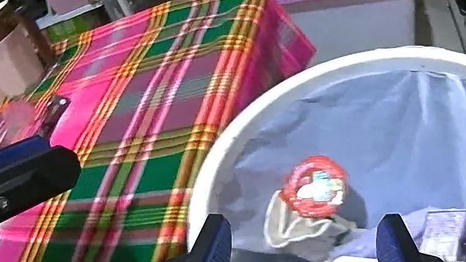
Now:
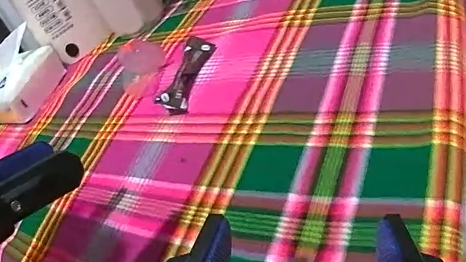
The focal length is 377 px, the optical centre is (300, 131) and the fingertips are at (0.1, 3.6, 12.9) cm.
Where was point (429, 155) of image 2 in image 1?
[181, 159]
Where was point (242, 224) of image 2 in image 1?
[67, 222]
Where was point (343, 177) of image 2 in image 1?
[128, 182]
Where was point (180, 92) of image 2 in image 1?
[42, 137]
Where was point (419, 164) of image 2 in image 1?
[173, 166]
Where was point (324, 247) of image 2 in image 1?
[110, 229]
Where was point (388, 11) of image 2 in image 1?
[189, 54]
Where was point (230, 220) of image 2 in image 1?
[61, 221]
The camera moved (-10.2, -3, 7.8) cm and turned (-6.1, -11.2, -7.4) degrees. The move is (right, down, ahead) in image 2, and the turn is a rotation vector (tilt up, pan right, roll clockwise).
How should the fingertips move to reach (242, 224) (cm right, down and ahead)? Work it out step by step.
Match in image 1: (67, 222)
Lens distortion: too large to triangulate
Estimated depth ≈ 20.1 cm
Right of the camera ≈ -3.2 cm
Down from the camera ≈ 5.1 cm
From the fingertips = (right, down, depth) - fingertips = (-3.2, 5.1, 20.1) - (0.1, 3.6, 12.9) = (-3.3, 1.5, 7.2) cm
If I closed now, would that point be between the fingertips? no
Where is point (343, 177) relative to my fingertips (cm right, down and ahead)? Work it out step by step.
Match in image 1: (128, 182)
Lens distortion: too large to triangulate
Estimated depth ≈ 20.3 cm
Right of the camera = (x - centre x) × depth / focal length = (343 - 300) × 20.3 / 377 = 2.3 cm
Down from the camera = (y - centre y) × depth / focal length = (177 - 131) × 20.3 / 377 = 2.5 cm
From the fingertips = (right, down, depth) - fingertips = (2.3, 2.5, 20.3) - (0.1, 3.6, 12.9) = (2.2, -1.1, 7.4) cm
If I closed now, would that point be between the fingertips? no
